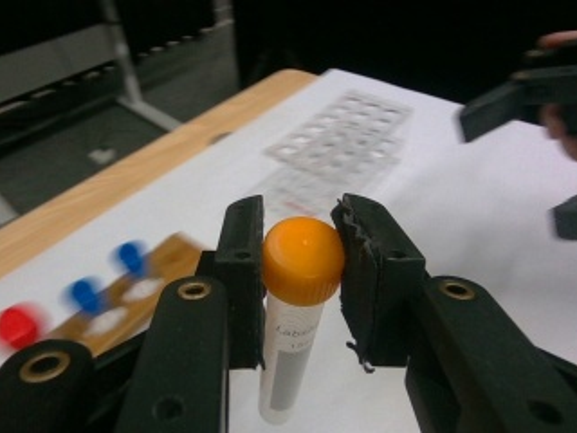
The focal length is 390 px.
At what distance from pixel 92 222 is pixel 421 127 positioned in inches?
16.71

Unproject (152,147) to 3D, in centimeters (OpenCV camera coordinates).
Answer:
(-19.3, -9.8, 54.4)

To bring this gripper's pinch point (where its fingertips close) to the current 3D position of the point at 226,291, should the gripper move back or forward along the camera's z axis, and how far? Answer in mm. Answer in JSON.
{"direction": "back", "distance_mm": 43}

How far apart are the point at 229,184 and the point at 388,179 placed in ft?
0.596

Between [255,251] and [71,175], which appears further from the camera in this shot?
[71,175]

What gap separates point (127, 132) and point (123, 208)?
4.599 feet

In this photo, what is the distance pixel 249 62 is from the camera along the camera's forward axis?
1.562m

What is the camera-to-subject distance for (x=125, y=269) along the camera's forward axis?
0.701 feet

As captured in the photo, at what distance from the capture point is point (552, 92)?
0.784 feet

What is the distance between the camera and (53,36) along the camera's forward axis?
151.0cm

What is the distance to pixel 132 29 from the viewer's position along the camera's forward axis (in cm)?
211.1

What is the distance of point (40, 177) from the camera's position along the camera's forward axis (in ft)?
4.758

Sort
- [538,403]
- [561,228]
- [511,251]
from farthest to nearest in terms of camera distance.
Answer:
[511,251]
[561,228]
[538,403]

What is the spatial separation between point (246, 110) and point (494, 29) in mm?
657

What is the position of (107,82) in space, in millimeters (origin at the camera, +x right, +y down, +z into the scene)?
(-968, -717, 2029)

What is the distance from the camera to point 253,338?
0.080m

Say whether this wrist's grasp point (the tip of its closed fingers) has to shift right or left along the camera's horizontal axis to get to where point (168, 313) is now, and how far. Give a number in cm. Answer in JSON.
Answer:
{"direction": "left", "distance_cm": 2.2}

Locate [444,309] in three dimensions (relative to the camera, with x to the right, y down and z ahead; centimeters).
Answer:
(2.5, 1.5, 6.6)

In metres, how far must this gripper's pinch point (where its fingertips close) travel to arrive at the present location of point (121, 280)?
0.173

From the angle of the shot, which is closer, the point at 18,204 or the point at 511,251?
the point at 511,251

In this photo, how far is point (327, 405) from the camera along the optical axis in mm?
274

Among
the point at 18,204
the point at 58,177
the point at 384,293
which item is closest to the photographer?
the point at 384,293

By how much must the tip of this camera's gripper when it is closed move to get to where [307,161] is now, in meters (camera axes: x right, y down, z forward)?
(0.014, -0.058, 0.248)

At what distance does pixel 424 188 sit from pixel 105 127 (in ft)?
5.377

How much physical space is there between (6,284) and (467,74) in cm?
104.4

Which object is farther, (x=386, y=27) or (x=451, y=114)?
(x=386, y=27)

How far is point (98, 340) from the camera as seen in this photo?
21.4 centimetres
